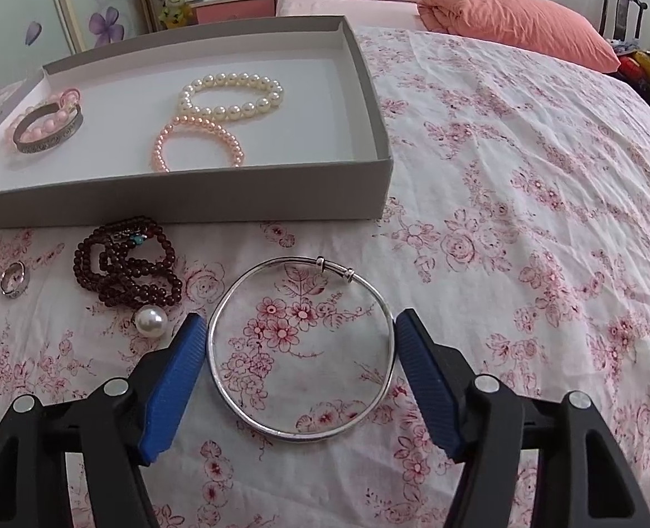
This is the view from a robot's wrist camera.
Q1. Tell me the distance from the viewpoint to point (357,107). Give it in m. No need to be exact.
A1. Close to 0.19 m.

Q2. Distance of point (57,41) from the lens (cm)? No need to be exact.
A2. 87 cm.

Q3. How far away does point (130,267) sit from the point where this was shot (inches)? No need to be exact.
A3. Approximately 5 in.

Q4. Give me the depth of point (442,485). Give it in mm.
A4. Looks like 95 mm.

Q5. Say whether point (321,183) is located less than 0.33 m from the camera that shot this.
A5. yes

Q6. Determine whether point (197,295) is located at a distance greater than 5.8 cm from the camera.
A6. yes

